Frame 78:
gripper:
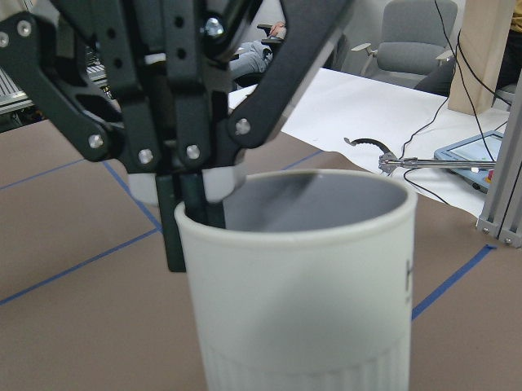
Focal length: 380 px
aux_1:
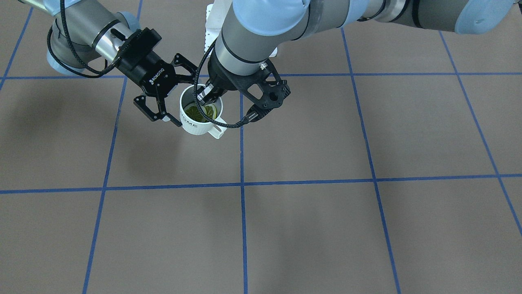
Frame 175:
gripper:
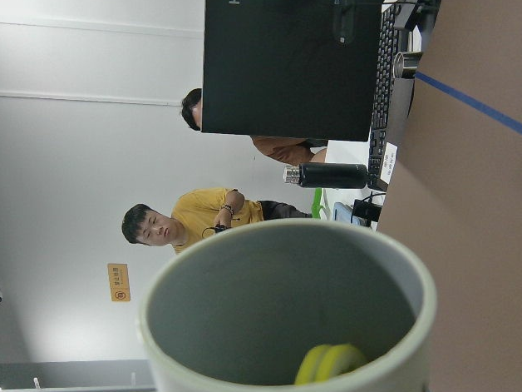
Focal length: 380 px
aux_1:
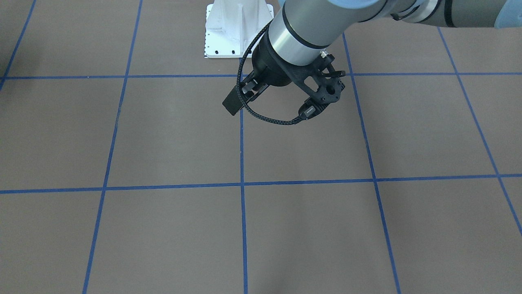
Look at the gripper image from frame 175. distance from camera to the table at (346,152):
1219 mm
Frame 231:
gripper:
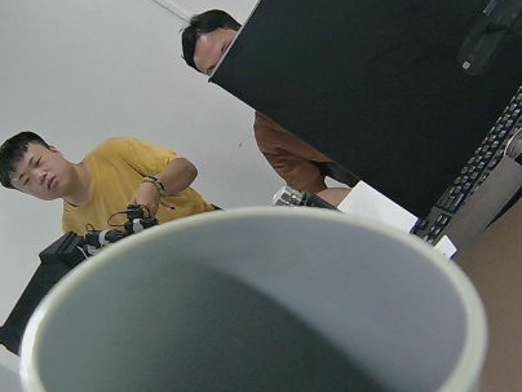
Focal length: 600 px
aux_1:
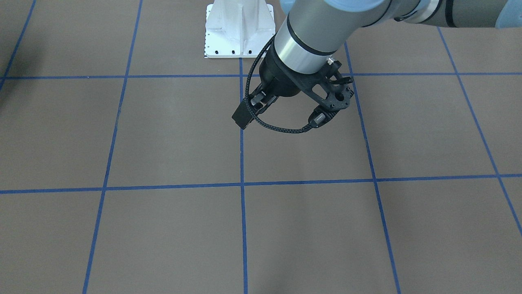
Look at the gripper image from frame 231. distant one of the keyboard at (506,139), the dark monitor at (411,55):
The keyboard
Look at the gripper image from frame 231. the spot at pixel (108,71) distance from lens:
2620 mm
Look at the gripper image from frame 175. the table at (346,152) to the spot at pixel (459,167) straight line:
716 mm
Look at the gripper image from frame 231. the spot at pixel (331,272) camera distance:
143 mm
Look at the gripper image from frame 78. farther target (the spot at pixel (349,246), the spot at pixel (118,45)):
The spot at pixel (118,45)
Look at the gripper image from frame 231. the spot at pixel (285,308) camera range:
150 mm
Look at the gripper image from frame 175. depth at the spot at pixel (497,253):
439 mm
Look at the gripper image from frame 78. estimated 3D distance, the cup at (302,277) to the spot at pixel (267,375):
38 mm
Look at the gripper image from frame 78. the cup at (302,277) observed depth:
108 mm
